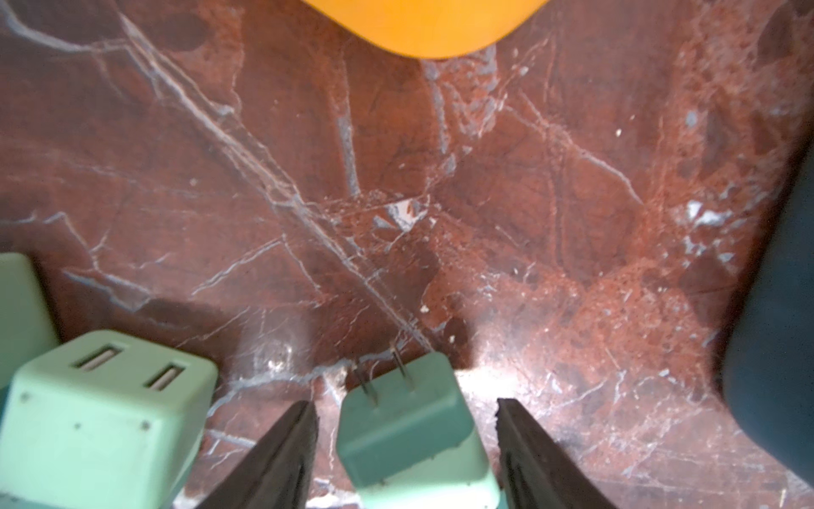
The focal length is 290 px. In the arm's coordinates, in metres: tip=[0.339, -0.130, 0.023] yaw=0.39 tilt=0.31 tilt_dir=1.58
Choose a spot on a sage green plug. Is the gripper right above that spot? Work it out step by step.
Sage green plug: pixel (409, 423)
Where the gripper would land: (405, 414)
Error right in the picture ≈ 0.000 m
Error up in the picture ≈ 0.006 m (measured in the arm's xy plane; from this camera angle, the point appears below the landing spot)
Picture right, in the arm's axes = (cos(yaw), sin(yaw)) = (cos(0.39), sin(0.39)) = (0.925, 0.380)
Picture up, in the arm's axes = (-sin(yaw), cos(yaw)) = (-0.380, 0.925)
Move = error right * picture right + error up * picture up = 0.000 * (0.925, 0.380) + 0.006 * (-0.380, 0.925) = (-0.002, 0.006) m
New position = tip + move = (0.339, -0.130) + (-0.002, 0.006) = (0.337, -0.124) m
Distance to move = sqrt((-0.002)^2 + 0.006^2) = 0.006 m
Lined up (within 0.02 m)? 0.006 < 0.02, so yes
